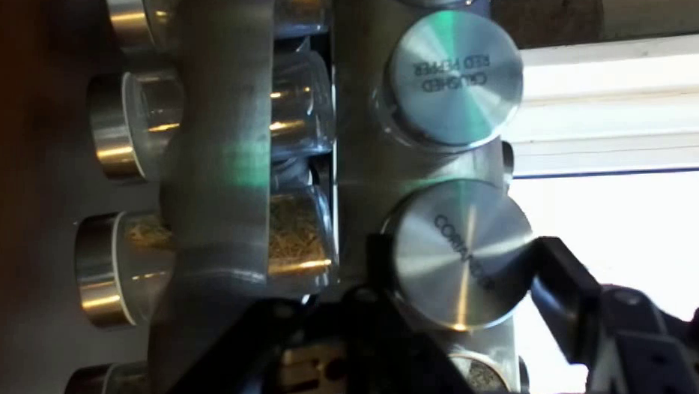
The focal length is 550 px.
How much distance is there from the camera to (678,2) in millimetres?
403

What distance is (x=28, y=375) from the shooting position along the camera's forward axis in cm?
24.9

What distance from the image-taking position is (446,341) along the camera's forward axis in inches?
6.25

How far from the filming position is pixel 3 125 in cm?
24.2

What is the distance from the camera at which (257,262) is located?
0.556 feet

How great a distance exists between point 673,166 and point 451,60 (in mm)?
353

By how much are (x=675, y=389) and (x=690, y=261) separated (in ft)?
1.42

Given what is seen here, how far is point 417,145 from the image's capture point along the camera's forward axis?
17.0 cm

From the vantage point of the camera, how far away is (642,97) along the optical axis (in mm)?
421

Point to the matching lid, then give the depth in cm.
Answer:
(456,80), 16.5 cm

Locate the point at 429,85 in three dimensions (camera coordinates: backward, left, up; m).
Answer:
(-0.165, -0.024, 0.033)

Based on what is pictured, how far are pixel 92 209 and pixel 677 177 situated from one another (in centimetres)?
43.2

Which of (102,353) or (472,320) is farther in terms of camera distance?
(102,353)

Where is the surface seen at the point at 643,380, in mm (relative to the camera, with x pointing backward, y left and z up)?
(-87, -47, -29)

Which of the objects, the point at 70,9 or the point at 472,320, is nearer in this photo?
the point at 472,320

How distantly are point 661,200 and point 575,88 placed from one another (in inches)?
4.97

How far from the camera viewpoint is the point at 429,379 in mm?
88

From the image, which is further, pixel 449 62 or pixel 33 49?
pixel 33 49
